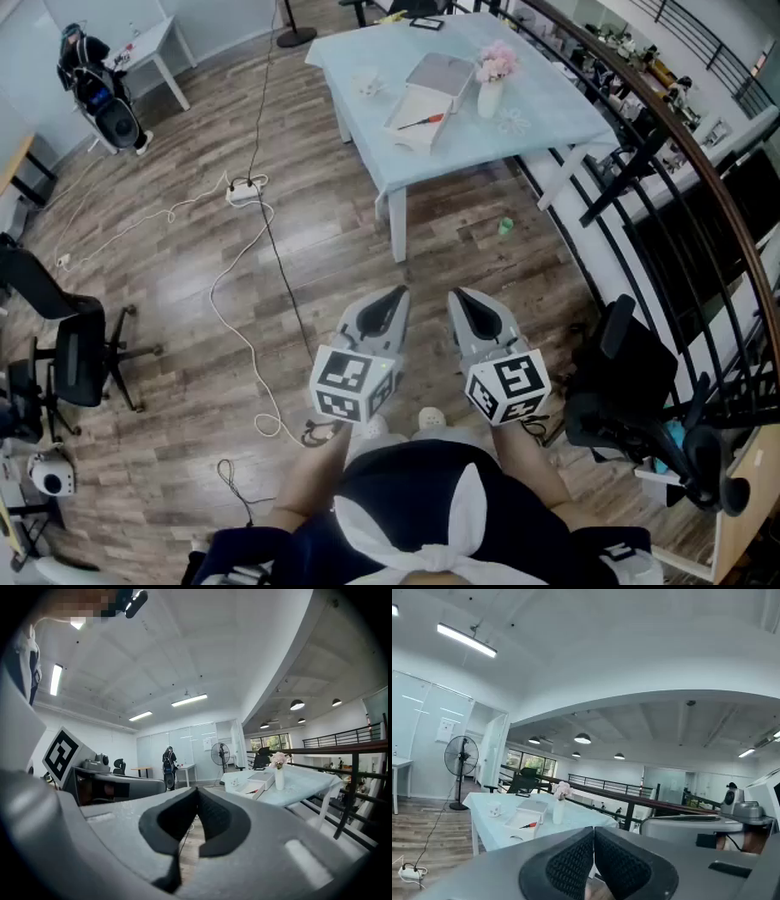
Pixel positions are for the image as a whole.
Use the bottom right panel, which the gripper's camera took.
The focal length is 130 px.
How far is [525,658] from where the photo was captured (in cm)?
279.2

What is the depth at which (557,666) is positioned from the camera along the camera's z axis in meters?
2.834

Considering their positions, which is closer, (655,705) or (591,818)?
(591,818)

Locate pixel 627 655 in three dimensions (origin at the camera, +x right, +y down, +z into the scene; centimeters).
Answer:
(60.9, -136.8, 178.8)

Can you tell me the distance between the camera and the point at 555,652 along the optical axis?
9.170ft

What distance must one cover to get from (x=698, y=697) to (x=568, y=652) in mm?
2703

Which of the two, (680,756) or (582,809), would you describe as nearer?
(582,809)

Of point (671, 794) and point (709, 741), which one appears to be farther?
point (671, 794)

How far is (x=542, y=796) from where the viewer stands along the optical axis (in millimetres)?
1498

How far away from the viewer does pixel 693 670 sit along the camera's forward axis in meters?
1.173

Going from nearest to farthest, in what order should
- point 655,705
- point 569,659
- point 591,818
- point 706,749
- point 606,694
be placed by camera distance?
point 591,818
point 606,694
point 569,659
point 655,705
point 706,749

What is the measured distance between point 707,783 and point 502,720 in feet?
28.722

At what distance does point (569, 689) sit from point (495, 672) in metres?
2.272

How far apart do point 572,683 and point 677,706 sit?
134.76 inches

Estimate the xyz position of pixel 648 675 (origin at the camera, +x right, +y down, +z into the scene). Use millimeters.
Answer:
(761, -890, 1487)

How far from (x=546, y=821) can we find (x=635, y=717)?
487.2 cm

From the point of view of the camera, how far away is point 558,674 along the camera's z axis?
2.689 m

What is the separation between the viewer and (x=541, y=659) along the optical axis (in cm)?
289.7

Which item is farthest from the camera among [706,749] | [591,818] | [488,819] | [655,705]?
[706,749]

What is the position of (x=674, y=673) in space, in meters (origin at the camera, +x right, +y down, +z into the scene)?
(1.009, -0.871, 1.300)

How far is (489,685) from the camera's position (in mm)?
2800

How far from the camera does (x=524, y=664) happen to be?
298.8 centimetres

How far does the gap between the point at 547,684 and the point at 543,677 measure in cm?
46.6
